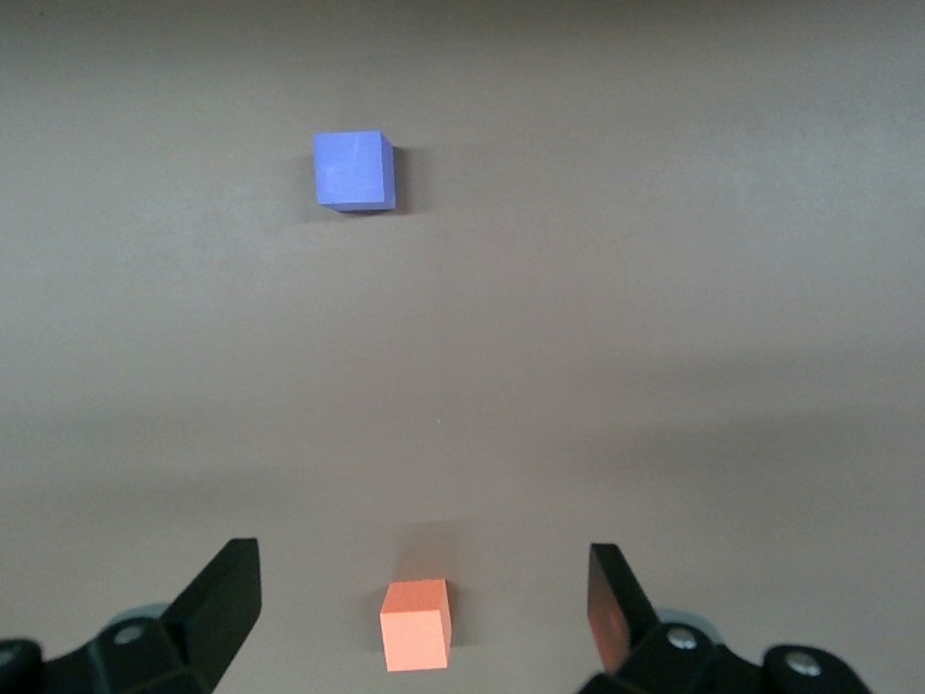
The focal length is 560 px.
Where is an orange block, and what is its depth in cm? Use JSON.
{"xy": [415, 607], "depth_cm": 55.3}
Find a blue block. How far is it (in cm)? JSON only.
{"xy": [354, 162], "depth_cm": 48.1}
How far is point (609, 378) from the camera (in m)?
0.56
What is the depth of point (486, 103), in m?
0.53
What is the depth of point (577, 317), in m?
0.55
